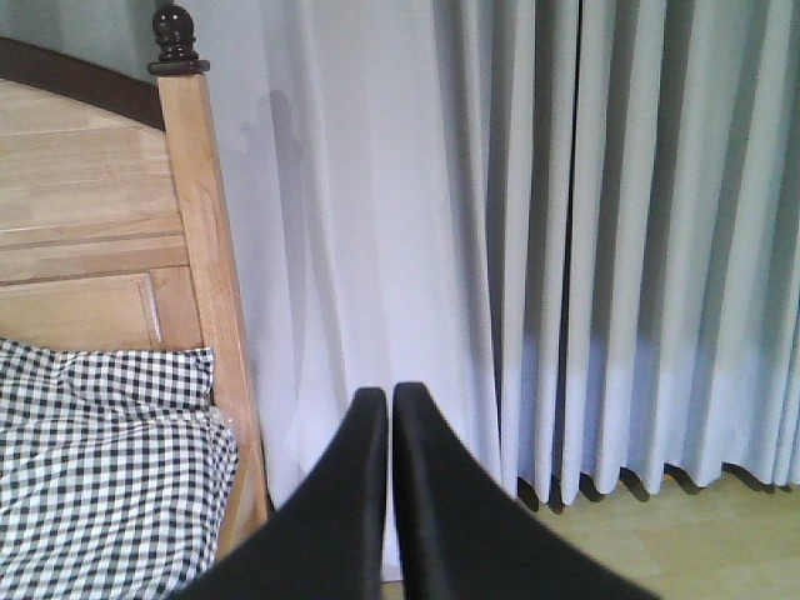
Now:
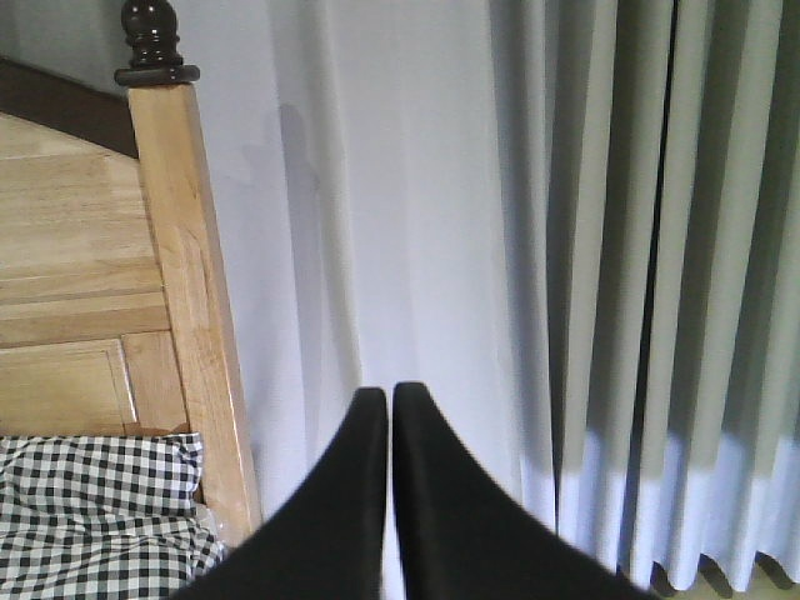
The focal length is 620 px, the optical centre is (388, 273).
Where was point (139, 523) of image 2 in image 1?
[166, 412]
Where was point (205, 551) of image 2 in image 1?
[218, 434]
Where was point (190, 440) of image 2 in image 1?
[204, 353]
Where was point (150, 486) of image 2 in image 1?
[174, 387]
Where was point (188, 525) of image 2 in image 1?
[204, 415]
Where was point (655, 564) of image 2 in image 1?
[584, 473]
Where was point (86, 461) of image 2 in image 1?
[124, 368]
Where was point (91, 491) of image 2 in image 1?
[128, 390]
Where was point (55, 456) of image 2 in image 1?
[99, 364]
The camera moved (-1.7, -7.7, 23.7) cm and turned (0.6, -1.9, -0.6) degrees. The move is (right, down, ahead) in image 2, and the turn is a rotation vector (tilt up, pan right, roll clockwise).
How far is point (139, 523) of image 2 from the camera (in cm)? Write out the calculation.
In image 1: (166, 412)
Lens distortion: small
Corrected for the turn = (166, 412) rotated by (-0.6, 1.9, 0.6) degrees = (187, 415)
Shift in y = 415 − 523 = -108 px
Pixels from centre = 415 − 273 = 142 px
Depth = (focal length × move down − pixels from centre × move ahead) ÷ shift = (620 × (-7.7) − 142 × 23.7) ÷ (-108) = (-4774 − 3365.4) ÷ (-108) = -8139.4 ÷ (-108) = 75.4 cm
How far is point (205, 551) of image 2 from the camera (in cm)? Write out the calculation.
In image 1: (218, 434)
Lens distortion: small
Corrected for the turn = (218, 434) rotated by (-0.6, 1.9, 0.6) degrees = (238, 438)
Shift in y = 438 − 551 = -113 px
Pixels from centre = 438 − 273 = 165 px
Depth = (focal length × move down − pixels from centre × move ahead) ÷ shift = (620 × (-7.7) − 165 × 23.7) ÷ (-113) = (-4774 − 3910.5) ÷ (-113) = -8684.5 ÷ (-113) = 76.9 cm
